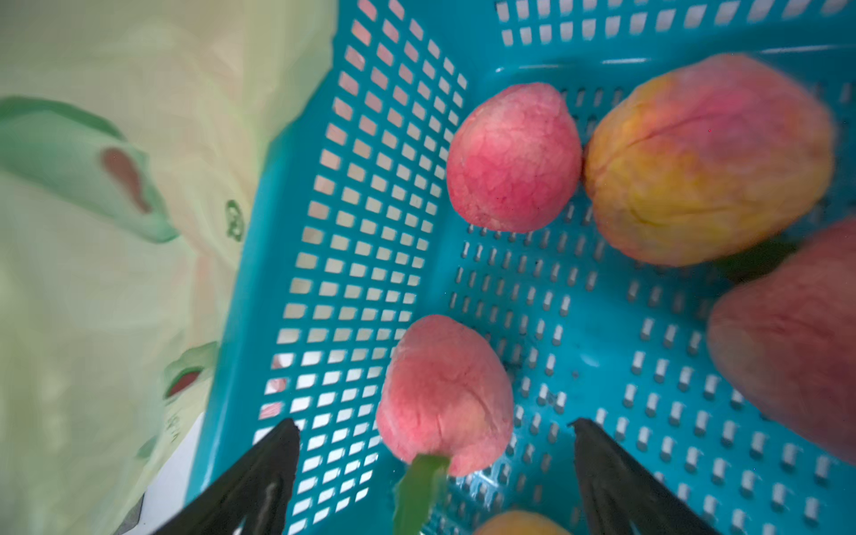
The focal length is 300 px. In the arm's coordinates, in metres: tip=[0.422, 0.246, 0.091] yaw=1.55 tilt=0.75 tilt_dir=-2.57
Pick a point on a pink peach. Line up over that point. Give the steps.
Pink peach: at (444, 394)
Going straight down, the gripper lands at: (468, 408)
Gap right in the image ≈ -0.009 m
Gap up in the image ≈ 0.005 m
Image right, in the arm's axes = (cos(yaw), sin(yaw)) = (cos(1.55), sin(1.55)) = (0.021, 1.000)
Image up, in the arm's axes = (-sin(yaw), cos(yaw)) = (-1.000, 0.021)
Move = gap right · image right + gap up · image up = -0.009 · (0.021, 1.000) + 0.005 · (-1.000, 0.021) = (-0.005, -0.009) m
Target = tip + move = (0.422, 0.246) + (-0.005, -0.009) = (0.417, 0.237) m
Length of the move = √((-0.005)² + (-0.009)²) = 0.010 m
Already lined up (within 0.02 m)? 0.010 < 0.02, so yes
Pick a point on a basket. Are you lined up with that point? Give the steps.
Basket: at (371, 231)
Going straight down, the gripper lands at: (468, 408)
Gap right in the image ≈ -0.052 m
Gap up in the image ≈ 0.074 m
Image right, in the arm's axes = (cos(yaw), sin(yaw)) = (cos(1.55), sin(1.55)) = (0.021, 1.000)
Image up, in the arm's axes = (-sin(yaw), cos(yaw)) = (-1.000, 0.021)
Move = gap right · image right + gap up · image up = -0.052 · (0.021, 1.000) + 0.074 · (-1.000, 0.021) = (-0.075, -0.050) m
Target = tip + move = (0.422, 0.246) + (-0.075, -0.050) = (0.347, 0.196) m
Length of the move = √((-0.075)² + (-0.050)²) = 0.090 m
Lined up (within 0.02 m)? 0.090 ≥ 0.02, so no
